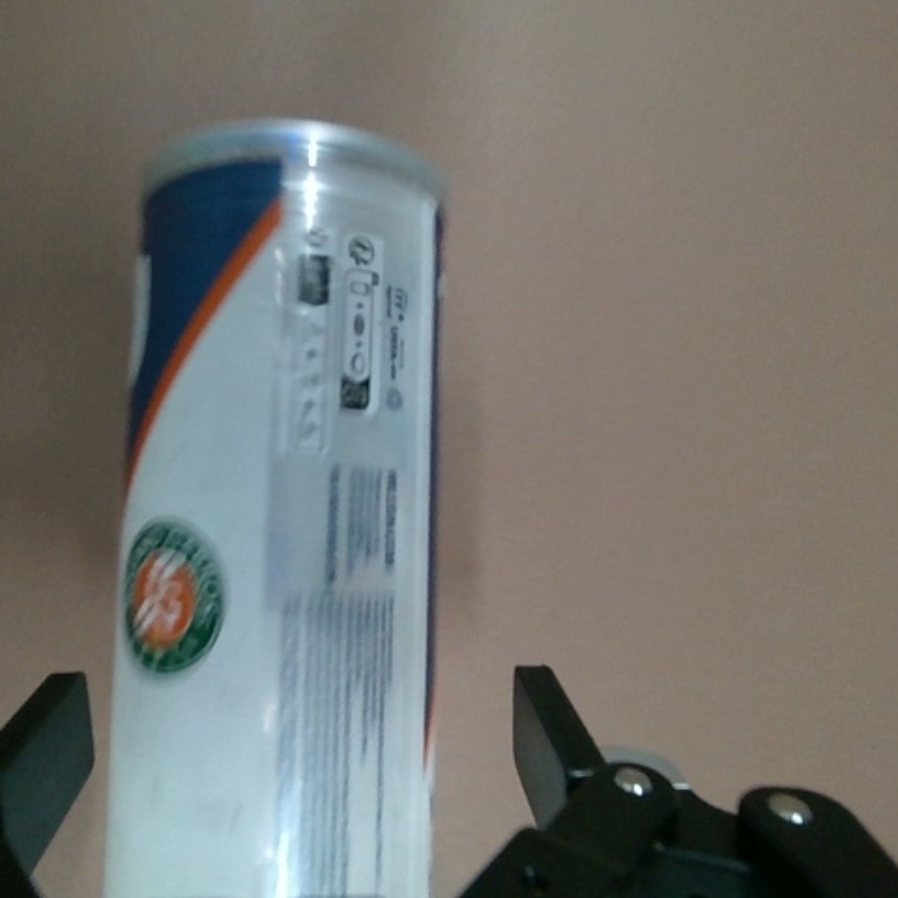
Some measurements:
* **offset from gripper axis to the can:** 2 millimeters left, 54 millimeters up
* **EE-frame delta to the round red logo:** 21 millimeters left, 38 millimeters up, 31 millimeters back
